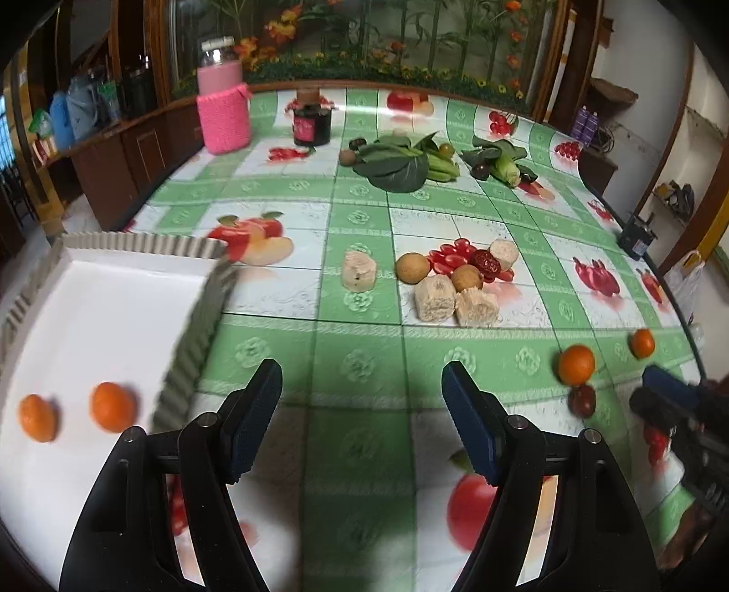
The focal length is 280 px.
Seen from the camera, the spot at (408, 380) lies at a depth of 16.6 cm.
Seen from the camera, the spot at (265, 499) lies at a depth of 11.2 cm.
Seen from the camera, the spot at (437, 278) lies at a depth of 18.3 cm.
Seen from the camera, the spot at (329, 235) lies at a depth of 24.4 cm.
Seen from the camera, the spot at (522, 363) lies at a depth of 17.7 cm.
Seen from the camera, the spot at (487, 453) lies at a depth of 6.6 cm.
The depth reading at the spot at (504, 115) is 42.8 cm.
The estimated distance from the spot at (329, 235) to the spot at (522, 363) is 19.0 cm.
